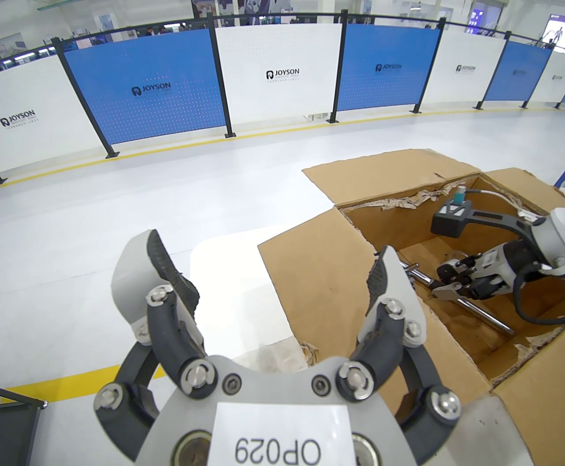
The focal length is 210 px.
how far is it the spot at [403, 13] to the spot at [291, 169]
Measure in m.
Approx. 2.57 m.
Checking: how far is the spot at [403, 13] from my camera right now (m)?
Approx. 2.33 m.
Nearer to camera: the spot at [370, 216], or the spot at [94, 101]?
The spot at [370, 216].
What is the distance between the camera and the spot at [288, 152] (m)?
Approx. 2.28 m.
